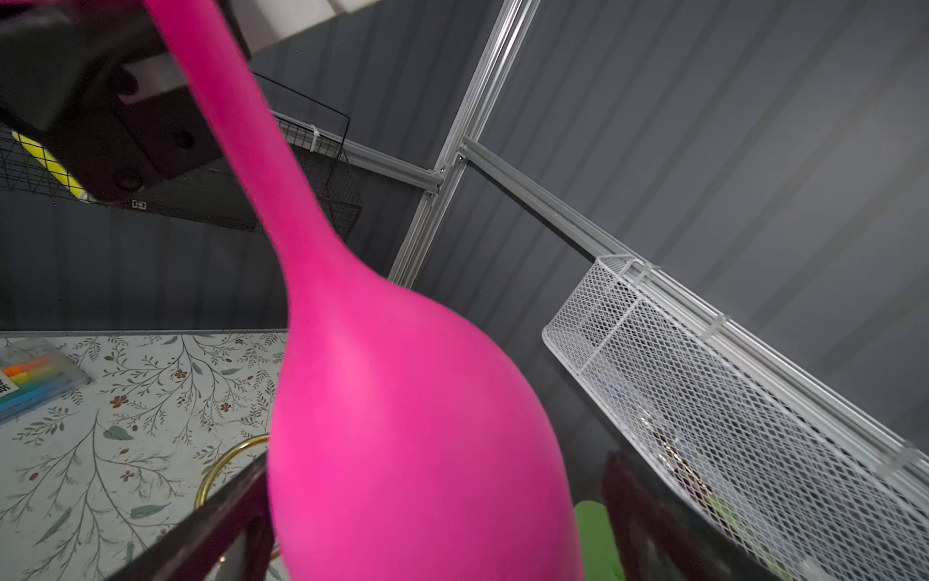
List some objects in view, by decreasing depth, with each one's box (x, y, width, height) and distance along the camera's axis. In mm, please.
white mesh basket: [542, 256, 387, 325]; 243 mm
green plastic object: [574, 501, 51, 80]; 198 mm

